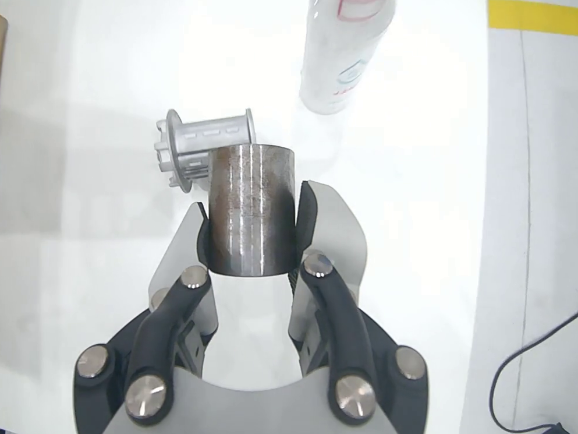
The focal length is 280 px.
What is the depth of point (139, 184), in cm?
23.2
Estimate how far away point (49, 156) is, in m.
0.240
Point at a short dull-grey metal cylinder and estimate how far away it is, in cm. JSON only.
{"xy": [250, 197], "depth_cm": 10.9}
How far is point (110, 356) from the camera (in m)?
0.070
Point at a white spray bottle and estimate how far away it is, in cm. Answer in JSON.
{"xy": [351, 5], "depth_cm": 11.0}
